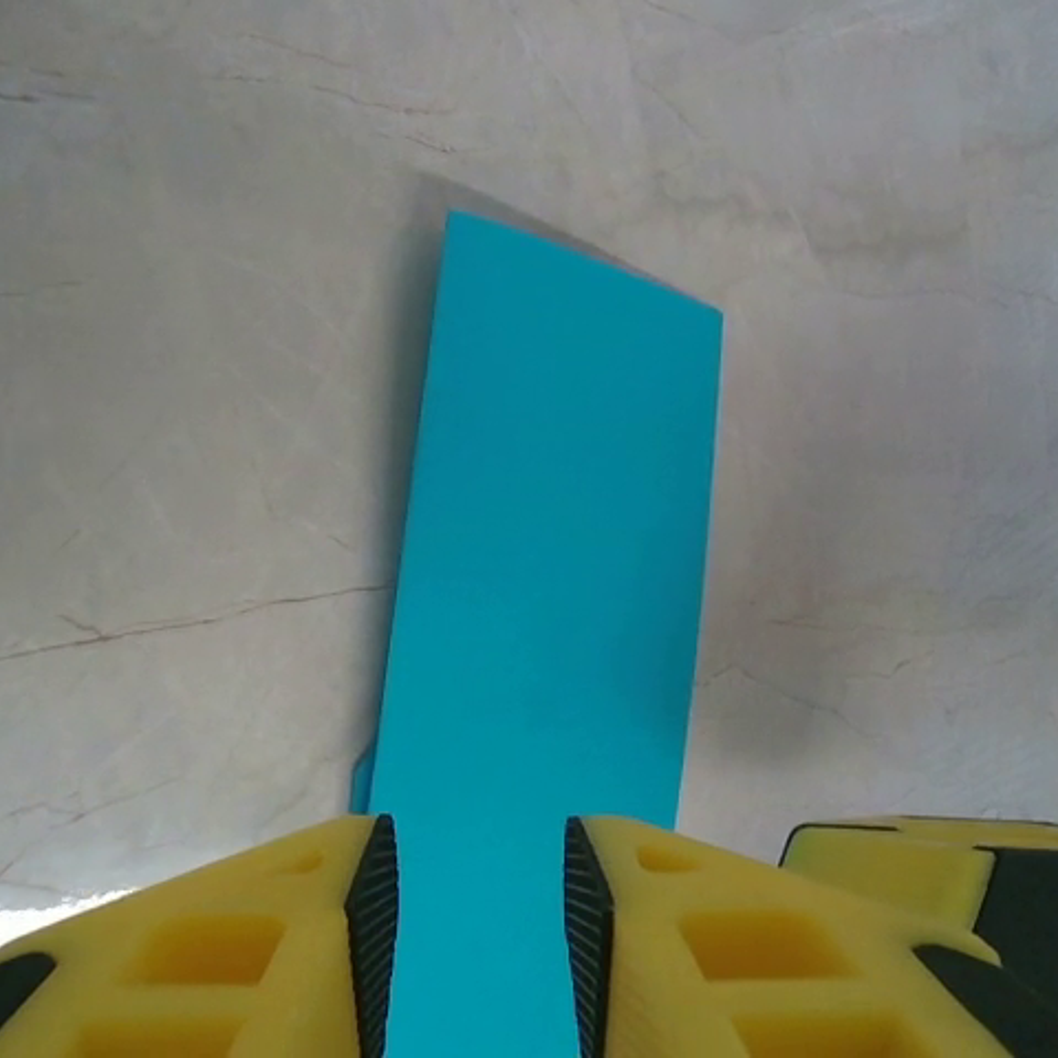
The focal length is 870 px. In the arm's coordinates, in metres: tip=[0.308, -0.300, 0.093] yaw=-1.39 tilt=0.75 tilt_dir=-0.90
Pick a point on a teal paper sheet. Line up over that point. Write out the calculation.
Teal paper sheet: pixel (541, 662)
Where the gripper would land: (207, 695)
Error right in the image ≈ 0.074 m
Error up in the image ≈ -0.006 m (measured in the arm's xy plane; from this camera angle, the point appears above the landing spot)
Image right, in the arm's axes = (cos(yaw), sin(yaw)) = (cos(-1.39), sin(-1.39)) = (0.180, -0.984)
Image up, in the arm's axes = (-sin(yaw), cos(yaw)) = (0.984, 0.180)
Move = error right × image right + error up × image up = 0.074 × (0.180, -0.984) + (-0.006) × (0.984, 0.180) = (0.007, -0.074) m
Goal = tip + move = (0.308, -0.300) + (0.007, -0.074) = (0.315, -0.374) m
Length of the move = √(0.007² + (-0.074)²) = 0.074 m
Lined up before the move (within 0.02 m)? 0.074 ≥ 0.02, so no
